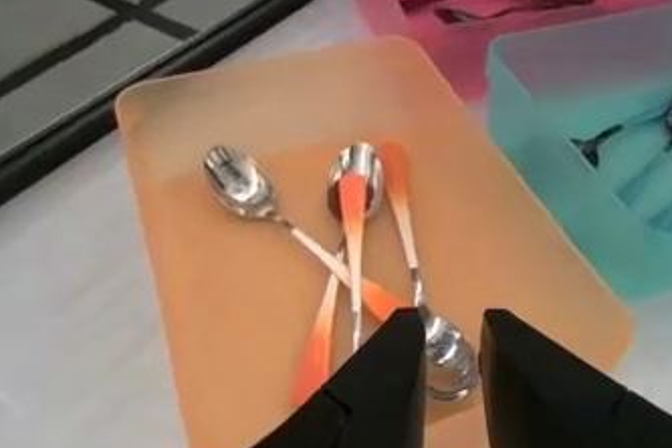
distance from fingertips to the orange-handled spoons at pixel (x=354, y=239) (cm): 26
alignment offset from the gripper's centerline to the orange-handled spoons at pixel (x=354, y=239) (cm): left 3 and down 8
